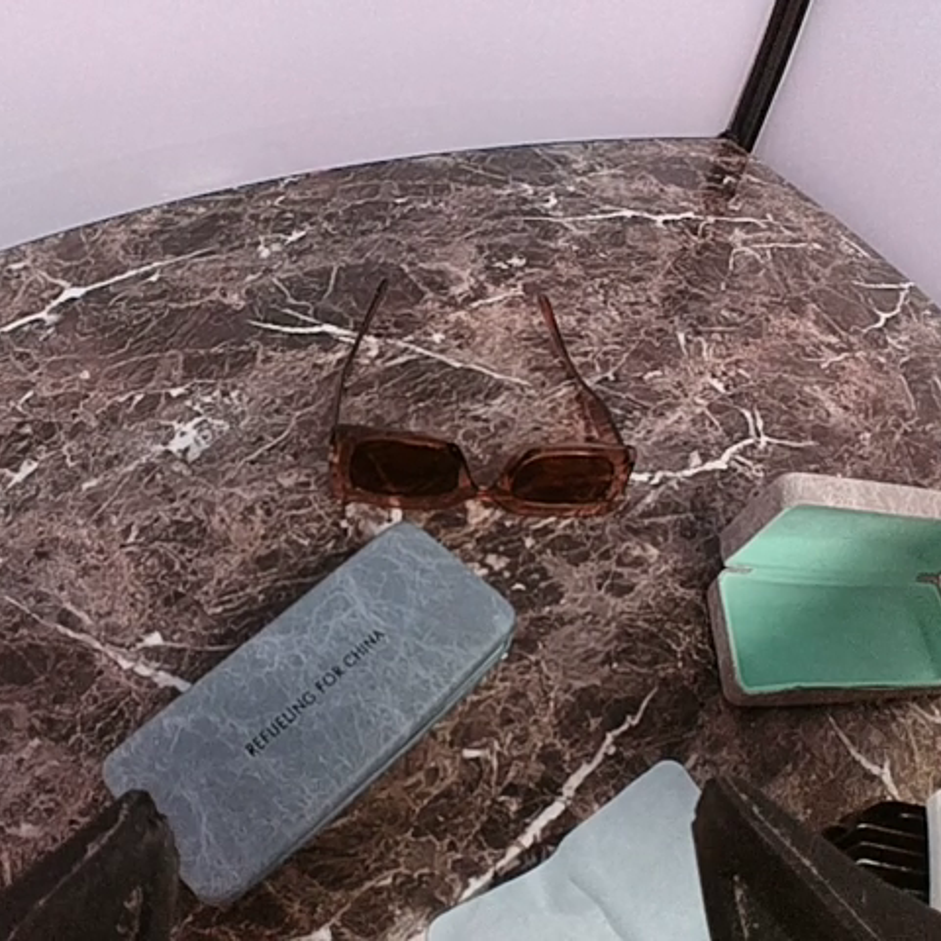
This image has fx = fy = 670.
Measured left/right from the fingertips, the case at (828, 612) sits 20.9 centimeters to the right.
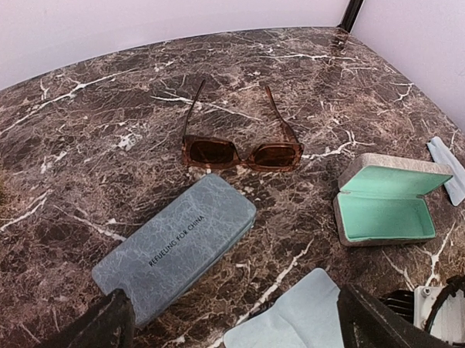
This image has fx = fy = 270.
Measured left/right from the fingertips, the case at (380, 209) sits 19.7 centimeters to the right.
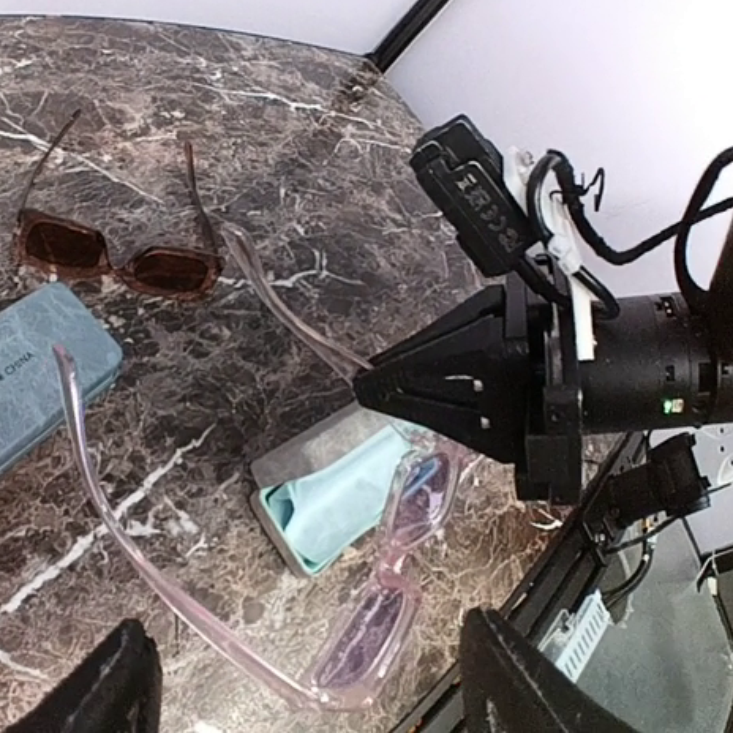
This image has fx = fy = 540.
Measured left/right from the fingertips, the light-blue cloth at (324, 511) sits 1.3 centimeters to the right.
